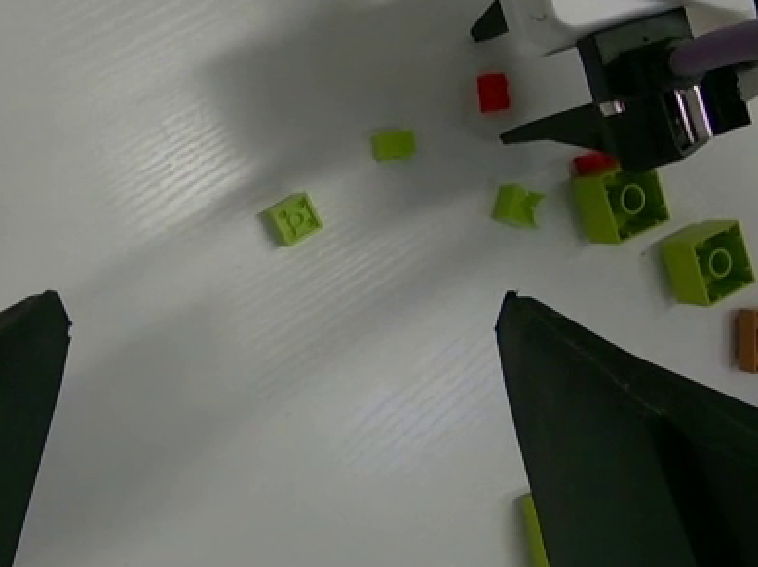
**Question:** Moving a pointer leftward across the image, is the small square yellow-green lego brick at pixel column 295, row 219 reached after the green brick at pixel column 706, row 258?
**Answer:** yes

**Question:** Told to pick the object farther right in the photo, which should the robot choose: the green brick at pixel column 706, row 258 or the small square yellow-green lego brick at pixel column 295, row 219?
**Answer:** the green brick

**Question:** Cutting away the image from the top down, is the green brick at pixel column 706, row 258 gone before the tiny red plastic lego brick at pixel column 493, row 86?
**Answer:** no

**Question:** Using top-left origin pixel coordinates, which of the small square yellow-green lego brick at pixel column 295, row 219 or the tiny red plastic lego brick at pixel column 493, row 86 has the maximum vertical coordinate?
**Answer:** the small square yellow-green lego brick

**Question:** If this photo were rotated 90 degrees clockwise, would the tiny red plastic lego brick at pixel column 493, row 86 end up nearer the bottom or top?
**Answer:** bottom

